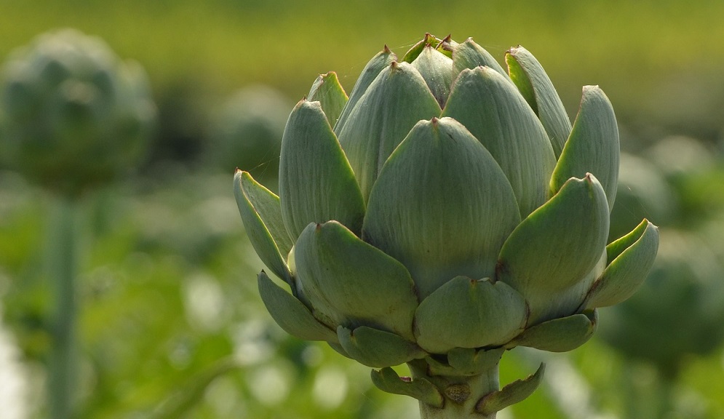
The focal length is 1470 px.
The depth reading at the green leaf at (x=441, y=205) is 14 inches.
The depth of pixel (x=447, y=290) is 14 inches.
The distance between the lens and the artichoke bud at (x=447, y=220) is 14 inches.
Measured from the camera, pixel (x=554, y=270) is 14 inches away.
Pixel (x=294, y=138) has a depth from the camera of 15 inches.
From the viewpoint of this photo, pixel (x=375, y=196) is 15 inches away.
